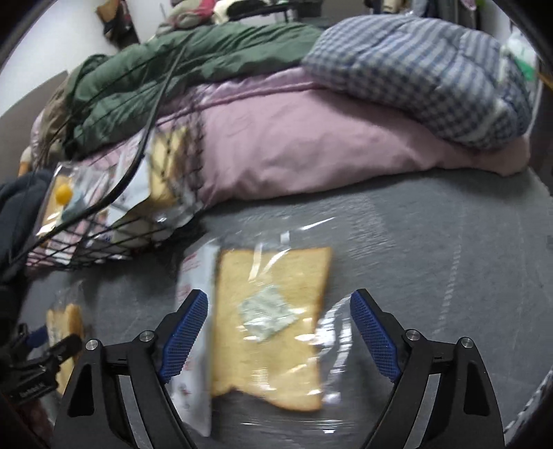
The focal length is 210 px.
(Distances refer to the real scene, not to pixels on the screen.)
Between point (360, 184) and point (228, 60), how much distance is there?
35.0 centimetres

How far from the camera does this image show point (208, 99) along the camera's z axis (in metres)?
0.325

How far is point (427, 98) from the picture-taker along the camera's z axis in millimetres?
149

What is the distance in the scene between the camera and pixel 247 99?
0.285 m

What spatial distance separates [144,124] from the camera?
1.217 feet

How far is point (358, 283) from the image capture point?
149mm

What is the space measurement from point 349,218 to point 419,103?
0.160m

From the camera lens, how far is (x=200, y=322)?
103 mm

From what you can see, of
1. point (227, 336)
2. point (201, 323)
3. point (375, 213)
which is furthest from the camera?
point (375, 213)

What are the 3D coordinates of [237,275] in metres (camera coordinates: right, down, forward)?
(-0.027, 0.029, 0.147)

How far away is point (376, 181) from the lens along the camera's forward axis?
197mm

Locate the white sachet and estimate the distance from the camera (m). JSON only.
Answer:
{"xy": [199, 368], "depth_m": 0.109}

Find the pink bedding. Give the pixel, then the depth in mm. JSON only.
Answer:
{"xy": [311, 145], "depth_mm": 191}

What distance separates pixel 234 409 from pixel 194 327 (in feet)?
0.257

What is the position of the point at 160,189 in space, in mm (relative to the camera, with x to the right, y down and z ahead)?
(-93, -36, 153)

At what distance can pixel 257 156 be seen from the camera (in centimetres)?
19.6

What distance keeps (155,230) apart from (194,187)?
5.7 centimetres

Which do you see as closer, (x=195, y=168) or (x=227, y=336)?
(x=227, y=336)

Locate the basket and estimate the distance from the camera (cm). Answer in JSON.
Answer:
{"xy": [113, 213], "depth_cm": 13.7}

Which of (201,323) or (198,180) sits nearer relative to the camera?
(201,323)
